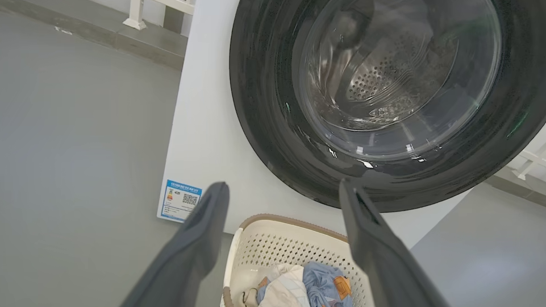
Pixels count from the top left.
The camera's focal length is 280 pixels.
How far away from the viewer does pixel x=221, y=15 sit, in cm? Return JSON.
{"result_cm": 35.9}
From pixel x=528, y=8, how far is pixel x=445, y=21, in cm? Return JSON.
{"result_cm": 9.7}
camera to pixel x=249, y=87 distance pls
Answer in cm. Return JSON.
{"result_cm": 38.8}
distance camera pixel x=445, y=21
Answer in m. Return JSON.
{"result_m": 0.374}
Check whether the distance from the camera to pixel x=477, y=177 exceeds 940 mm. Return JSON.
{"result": false}
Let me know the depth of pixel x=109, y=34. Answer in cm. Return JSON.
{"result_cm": 107.8}
